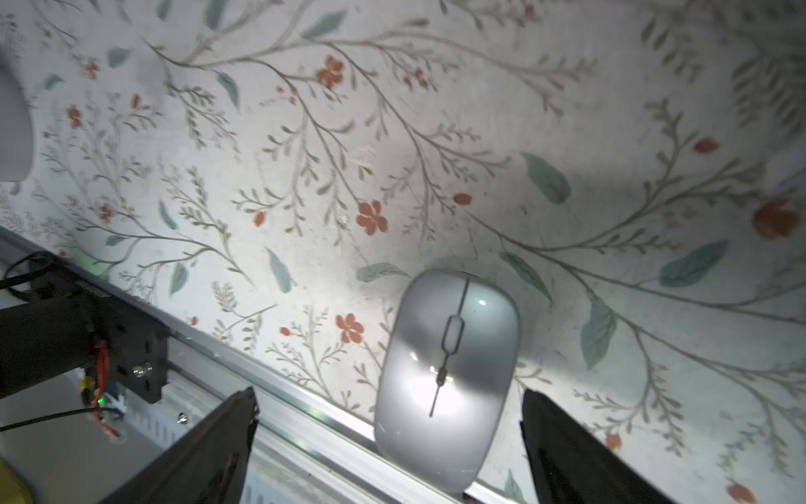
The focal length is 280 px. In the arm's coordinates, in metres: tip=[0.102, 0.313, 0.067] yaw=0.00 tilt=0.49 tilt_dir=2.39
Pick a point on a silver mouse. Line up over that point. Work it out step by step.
Silver mouse: at (451, 355)
Spot straight below the gripper: (422, 356)
Offset right in the picture ~ 0.013 m
Offset up in the picture ~ 0.002 m
Picture right, in the arm's axes = (cos(yaw), sin(yaw)) = (cos(0.00), sin(0.00)) = (1.000, 0.000)
Picture up, in the arm's axes = (-sin(yaw), cos(yaw)) = (0.000, 1.000)
Move = offset right * picture right + offset up * picture up = 0.013 * (1.000, 0.000) + 0.002 * (0.000, 1.000) = (0.013, 0.002) m
Target = tip + move = (0.102, 0.313) + (0.013, 0.002) = (0.115, 0.315) m
Length of the move = sqrt(0.013**2 + 0.002**2) = 0.013 m
Already lined up (within 0.02 m)? 0.013 < 0.02, so yes
